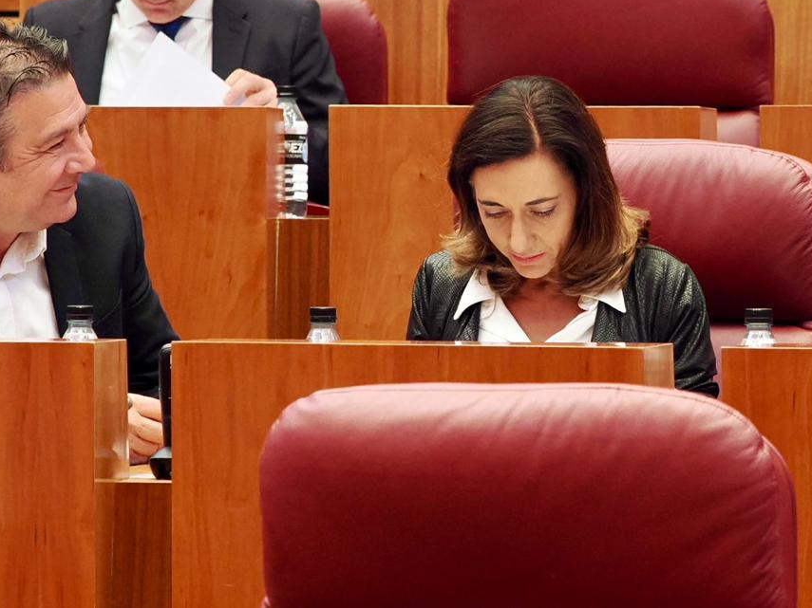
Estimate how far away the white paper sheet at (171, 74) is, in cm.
770.1
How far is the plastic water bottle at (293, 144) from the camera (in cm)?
787.3
